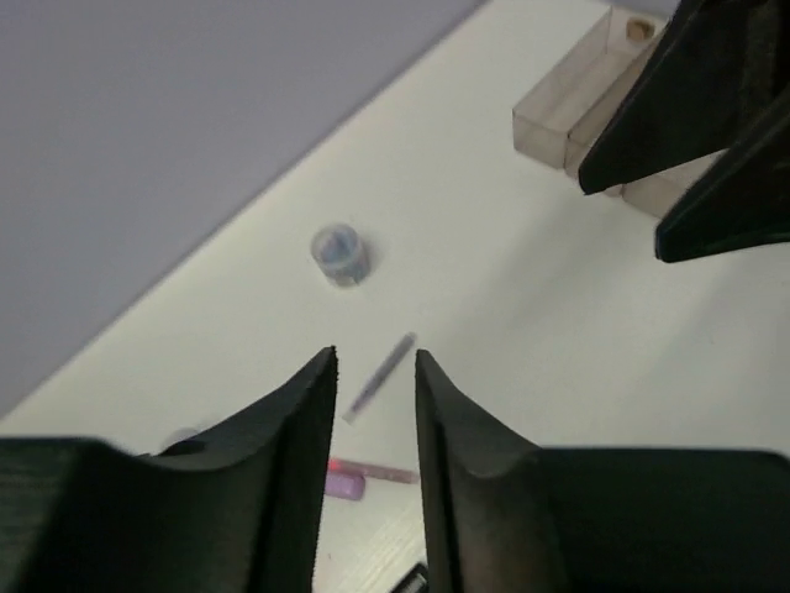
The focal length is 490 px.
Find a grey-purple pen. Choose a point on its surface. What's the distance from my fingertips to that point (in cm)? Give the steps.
Where the fingertips would meet: at (373, 357), depth ≈ 14.9 cm
Grey-purple pen: at (380, 374), depth ≈ 52.9 cm
Forward = object depth - fingertip depth = 52.9 - 14.9 = 38.0 cm
Right of the fingertips ≈ -0.8 cm
Down from the fingertips ≈ 6.5 cm
Total distance = √(forward² + right² + down²) = √(38.0² + (-0.8)² + 6.5²) = 38.6 cm
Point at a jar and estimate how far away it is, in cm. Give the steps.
Location: (337, 252)
Edges: (325, 228), (359, 282)
Size in pixels = √((359 - 325)² + (282 - 228)²) = 64 px
Actual size ≈ 7.6 cm
Distance = focal length × actual size / size in pixels = 490 × 7.6 / 64 = 58.2 cm
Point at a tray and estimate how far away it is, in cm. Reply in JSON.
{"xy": [580, 99], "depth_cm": 65.1}
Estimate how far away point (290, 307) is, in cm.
59.4
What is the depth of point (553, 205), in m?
0.58
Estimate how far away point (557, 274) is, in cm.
54.1
